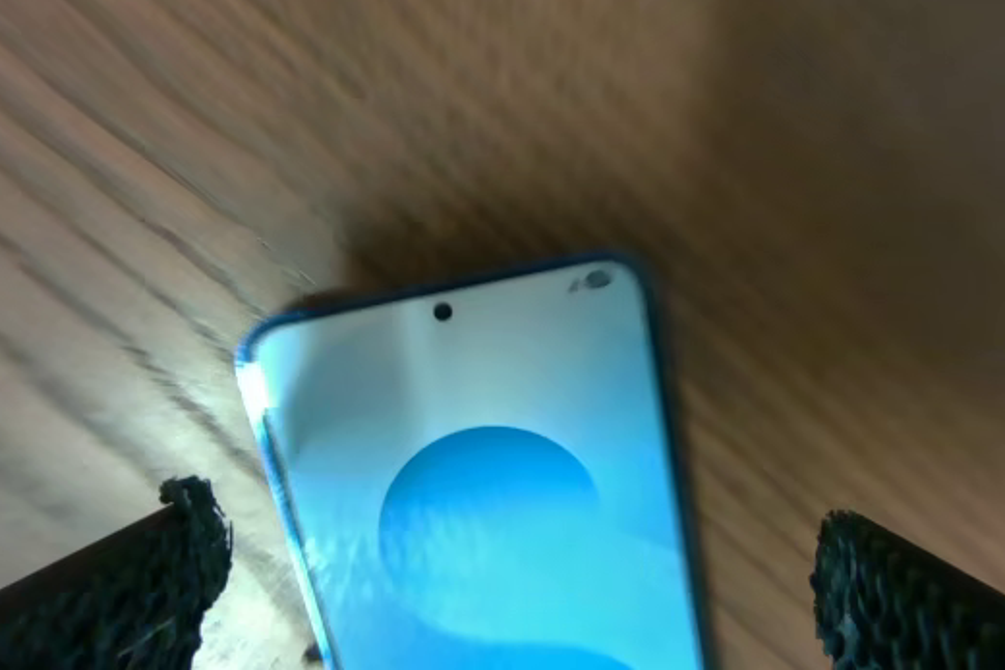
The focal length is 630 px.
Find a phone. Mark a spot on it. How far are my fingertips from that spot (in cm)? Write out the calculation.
Where the fingertips would meet: at (514, 545), depth ≈ 9.5 cm
Phone: at (459, 402), depth ≈ 11.8 cm
Ahead = object depth - fingertip depth = 11.8 - 9.5 = 2.3 cm
Right of the fingertips ≈ -1.1 cm
Down from the fingertips ≈ -1.9 cm
Straight-line distance = √(ahead² + right² + down²) = √(2.3² + (-1.1)² + (-1.9)²) = 3.2 cm
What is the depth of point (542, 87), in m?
0.115
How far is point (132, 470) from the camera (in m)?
0.122
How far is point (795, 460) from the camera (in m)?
0.133
